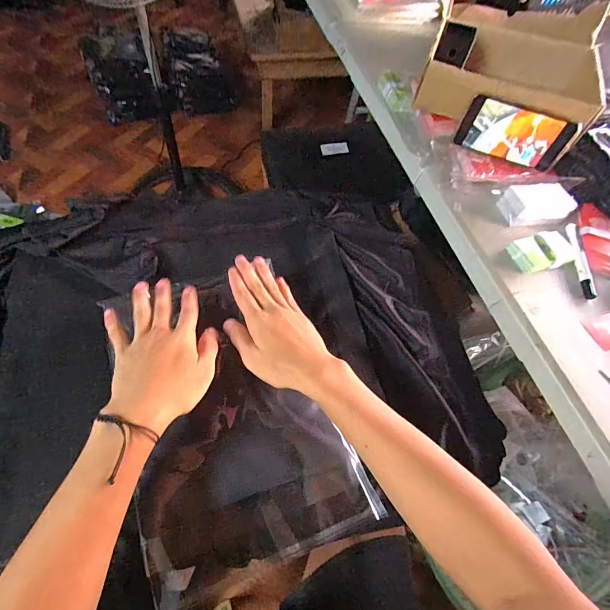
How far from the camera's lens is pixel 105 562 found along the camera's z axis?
243 mm

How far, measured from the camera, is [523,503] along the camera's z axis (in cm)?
61.8

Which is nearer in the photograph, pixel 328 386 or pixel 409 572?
pixel 328 386

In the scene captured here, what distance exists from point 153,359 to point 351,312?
0.928 ft

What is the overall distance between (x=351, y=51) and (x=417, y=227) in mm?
441

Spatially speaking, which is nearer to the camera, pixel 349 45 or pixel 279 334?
pixel 279 334

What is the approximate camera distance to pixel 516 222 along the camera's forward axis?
59.0 cm

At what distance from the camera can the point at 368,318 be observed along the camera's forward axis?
1.656 ft

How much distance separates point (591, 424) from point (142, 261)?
60.4 cm

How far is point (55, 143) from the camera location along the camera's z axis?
177.3 centimetres

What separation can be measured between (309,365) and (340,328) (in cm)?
14.4

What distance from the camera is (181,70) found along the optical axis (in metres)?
1.776

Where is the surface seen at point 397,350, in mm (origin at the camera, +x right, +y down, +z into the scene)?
(125, 67, 479)

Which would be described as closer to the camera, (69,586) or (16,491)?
(69,586)

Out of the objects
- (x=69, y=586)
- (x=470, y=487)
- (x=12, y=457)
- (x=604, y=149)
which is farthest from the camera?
(x=604, y=149)

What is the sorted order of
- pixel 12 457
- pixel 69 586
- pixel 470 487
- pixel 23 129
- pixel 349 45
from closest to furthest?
pixel 69 586 → pixel 470 487 → pixel 12 457 → pixel 349 45 → pixel 23 129

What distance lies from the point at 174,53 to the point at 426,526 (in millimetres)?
2336

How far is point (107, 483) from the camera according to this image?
9.67 inches

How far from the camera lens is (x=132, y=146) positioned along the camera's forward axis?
1738mm

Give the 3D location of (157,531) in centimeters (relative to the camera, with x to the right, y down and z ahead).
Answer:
(-14.2, 22.1, 30.7)

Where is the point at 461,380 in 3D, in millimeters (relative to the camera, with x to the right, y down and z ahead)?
(211, 107, 478)

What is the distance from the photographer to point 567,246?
56.3 cm

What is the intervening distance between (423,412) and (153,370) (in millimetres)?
327
